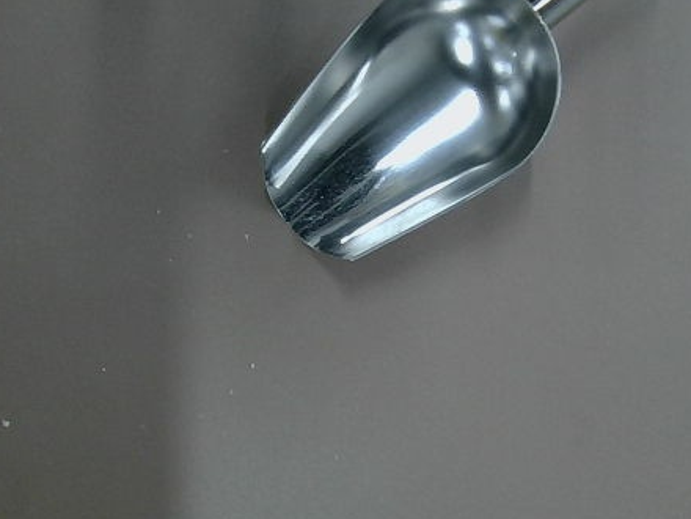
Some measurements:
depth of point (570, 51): 37 centimetres.
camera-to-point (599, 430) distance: 37 centimetres.
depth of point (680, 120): 37 centimetres.
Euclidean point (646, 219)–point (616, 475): 13 centimetres.
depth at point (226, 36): 36 centimetres.
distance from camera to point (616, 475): 37 centimetres.
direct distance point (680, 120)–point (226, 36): 24 centimetres.
